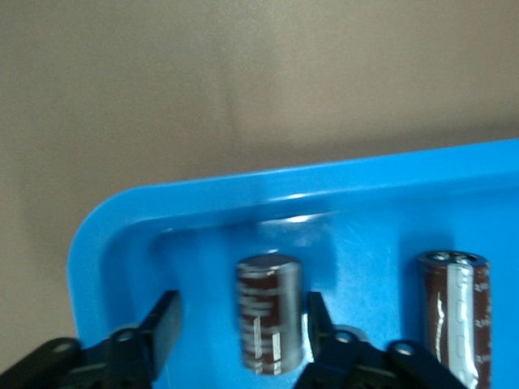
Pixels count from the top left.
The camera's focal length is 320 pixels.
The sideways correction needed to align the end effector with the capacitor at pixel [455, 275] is 95 mm to the right.
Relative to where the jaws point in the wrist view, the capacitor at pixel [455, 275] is 30 mm up.
